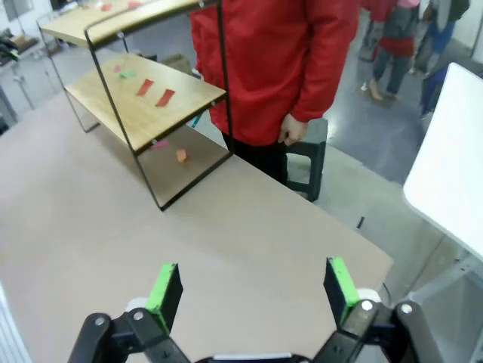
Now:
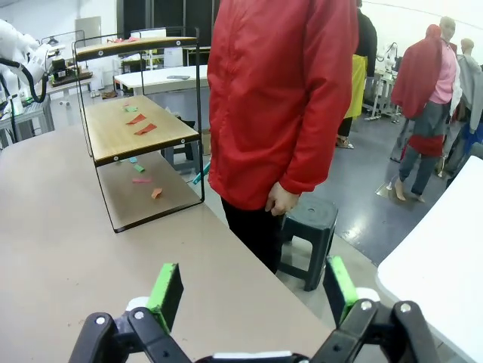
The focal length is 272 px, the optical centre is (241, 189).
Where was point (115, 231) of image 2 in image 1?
[161, 209]
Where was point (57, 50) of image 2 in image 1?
[9, 31]
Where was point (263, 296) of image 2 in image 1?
[326, 235]
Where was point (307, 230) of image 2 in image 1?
[304, 145]
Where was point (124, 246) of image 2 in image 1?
[180, 223]
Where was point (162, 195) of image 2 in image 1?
[189, 157]
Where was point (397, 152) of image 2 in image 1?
[365, 51]
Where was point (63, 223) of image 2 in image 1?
[99, 218]
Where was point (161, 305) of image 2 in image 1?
on the gripper
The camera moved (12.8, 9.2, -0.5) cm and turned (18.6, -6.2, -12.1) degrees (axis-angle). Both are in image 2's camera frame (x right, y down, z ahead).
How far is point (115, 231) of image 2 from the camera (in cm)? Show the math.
In image 1: (161, 209)
Lens distortion: too large to triangulate
Depth by eye ≈ 50.0 cm
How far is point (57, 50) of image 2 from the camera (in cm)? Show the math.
In image 1: (9, 31)
Lens distortion: too large to triangulate
Depth by eye ≈ 85.7 cm
